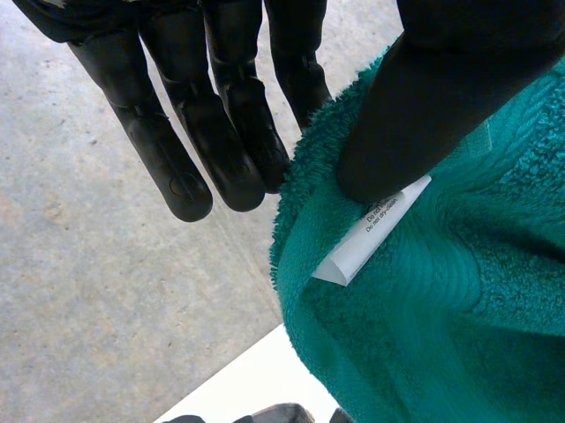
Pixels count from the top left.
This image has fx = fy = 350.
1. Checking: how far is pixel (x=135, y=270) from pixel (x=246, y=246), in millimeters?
215
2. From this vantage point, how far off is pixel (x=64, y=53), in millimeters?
618
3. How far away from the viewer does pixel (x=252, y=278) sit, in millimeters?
712
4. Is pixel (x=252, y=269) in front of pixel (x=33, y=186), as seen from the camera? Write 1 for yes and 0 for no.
0
